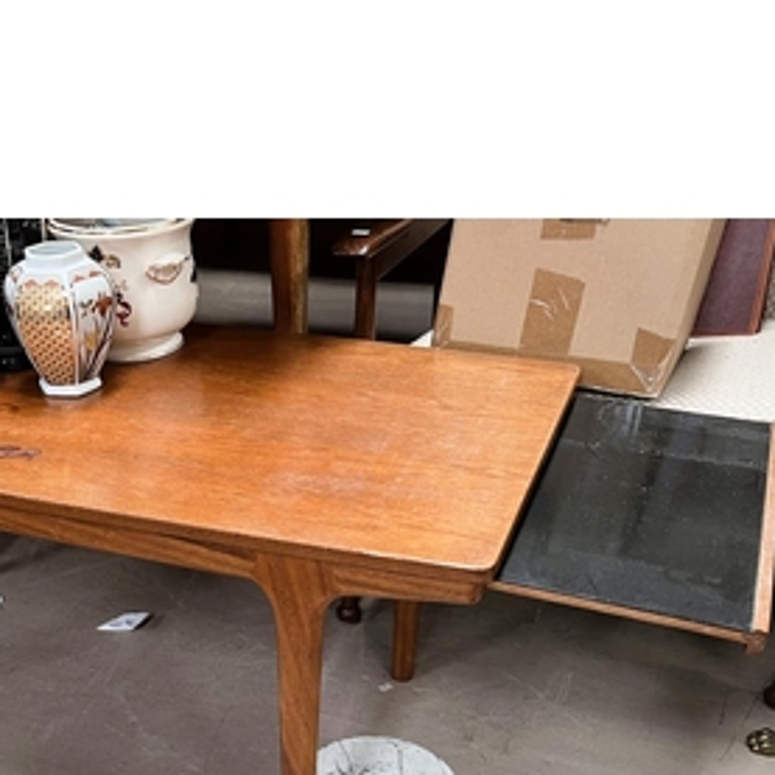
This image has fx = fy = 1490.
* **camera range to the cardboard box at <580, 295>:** 2.18 m
